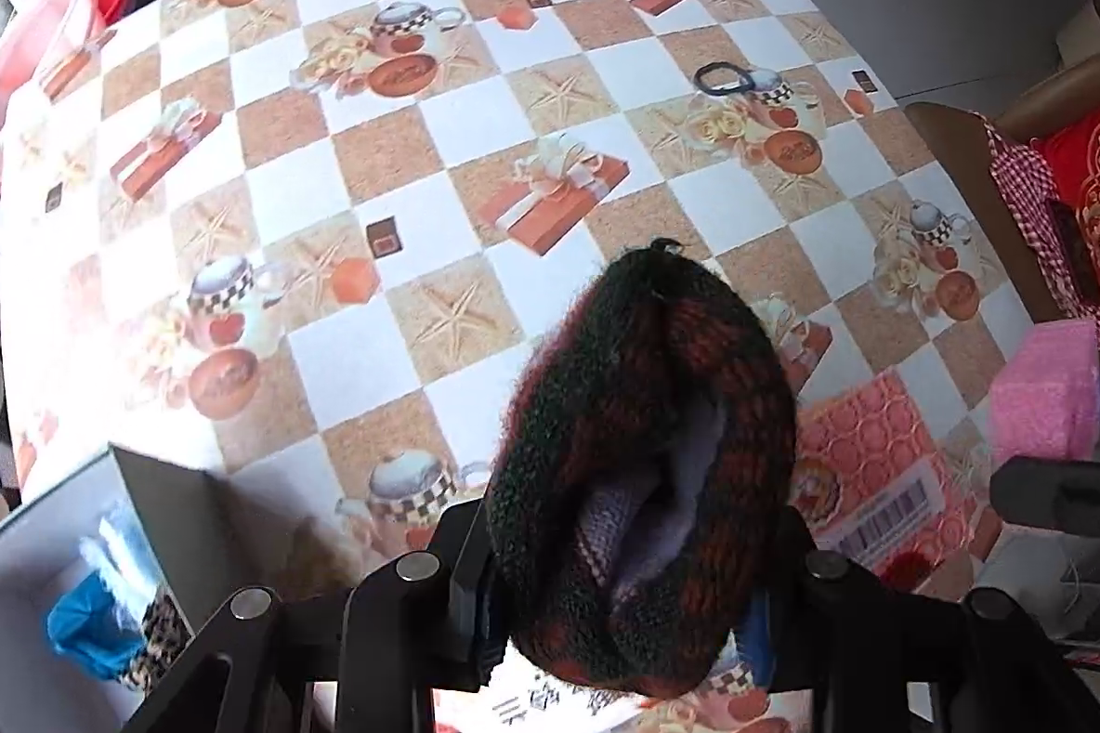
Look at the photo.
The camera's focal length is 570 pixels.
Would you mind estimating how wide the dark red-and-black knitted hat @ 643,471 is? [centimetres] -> 4.2 centimetres
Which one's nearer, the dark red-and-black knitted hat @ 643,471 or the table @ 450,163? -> the dark red-and-black knitted hat
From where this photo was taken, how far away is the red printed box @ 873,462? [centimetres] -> 17.5 centimetres
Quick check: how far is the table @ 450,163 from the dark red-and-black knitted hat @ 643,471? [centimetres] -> 31.2 centimetres
